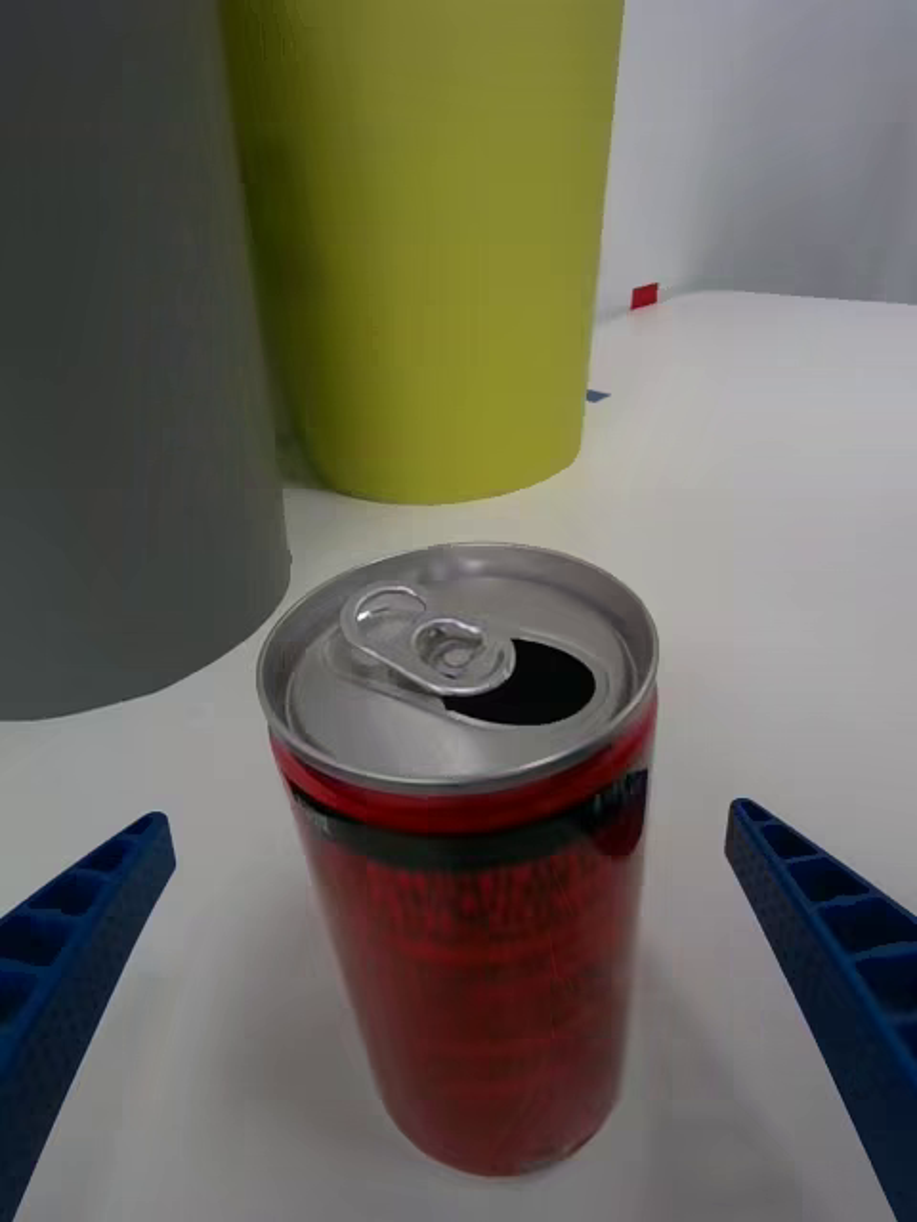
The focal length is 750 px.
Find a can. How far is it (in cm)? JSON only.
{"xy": [470, 858], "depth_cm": 8.4}
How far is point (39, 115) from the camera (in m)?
0.176
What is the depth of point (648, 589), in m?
0.298
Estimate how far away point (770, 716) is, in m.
0.229
